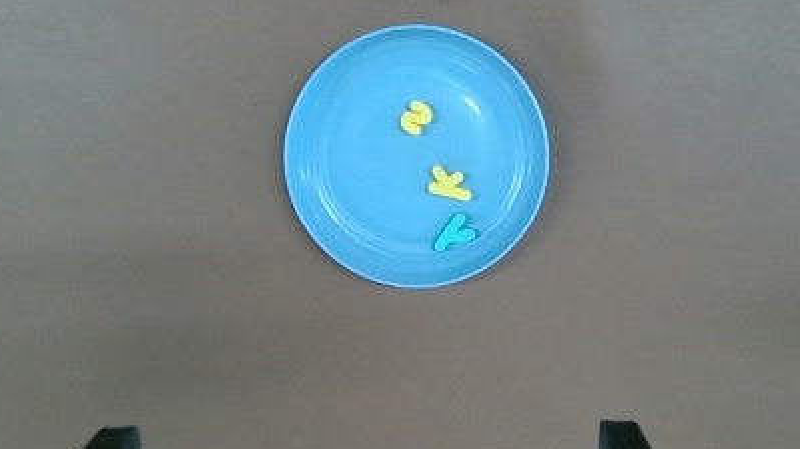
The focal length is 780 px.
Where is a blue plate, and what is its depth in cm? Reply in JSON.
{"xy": [413, 98], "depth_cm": 59.1}
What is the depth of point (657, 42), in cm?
59.0
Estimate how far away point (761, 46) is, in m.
0.59
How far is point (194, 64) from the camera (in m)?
0.60
